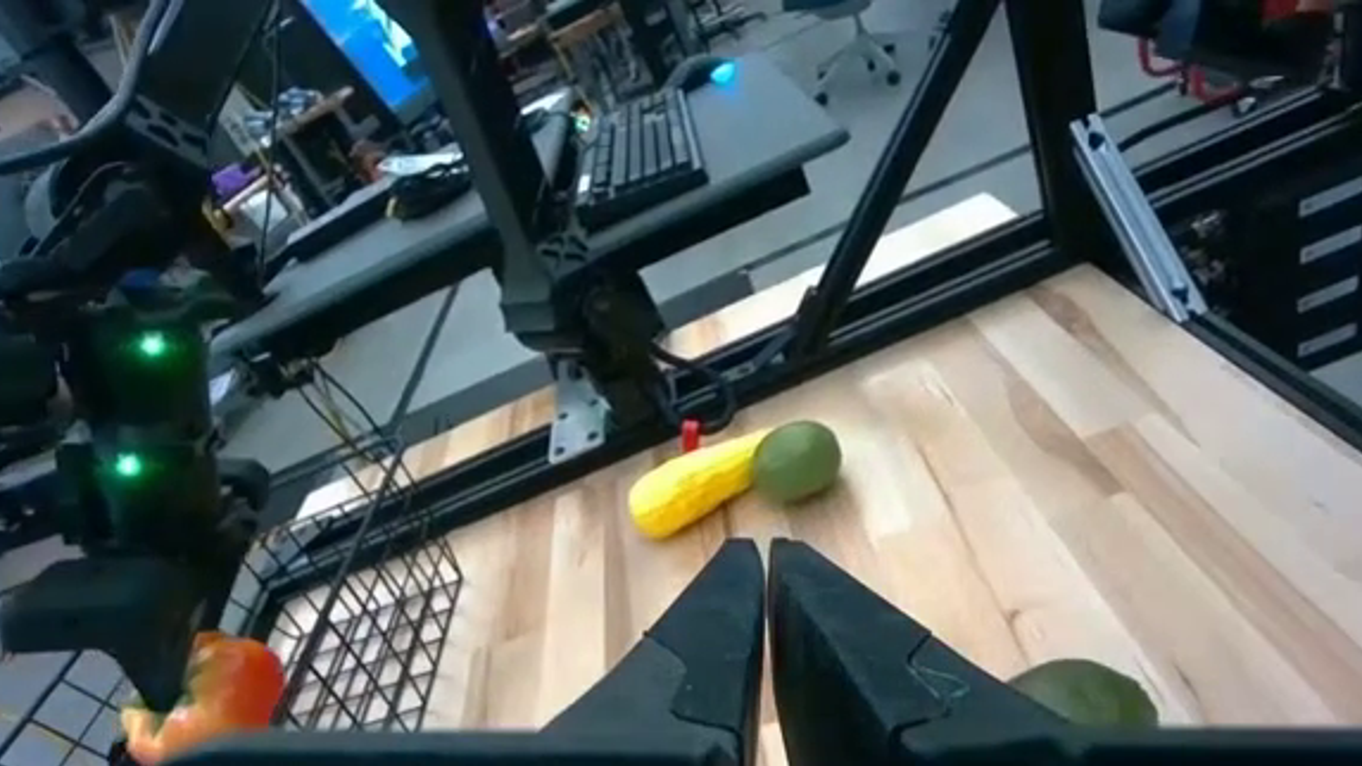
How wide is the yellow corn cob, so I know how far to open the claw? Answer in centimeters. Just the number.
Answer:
4.2
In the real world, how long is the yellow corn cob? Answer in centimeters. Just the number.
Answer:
9.4
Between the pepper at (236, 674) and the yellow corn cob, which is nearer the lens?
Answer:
pepper
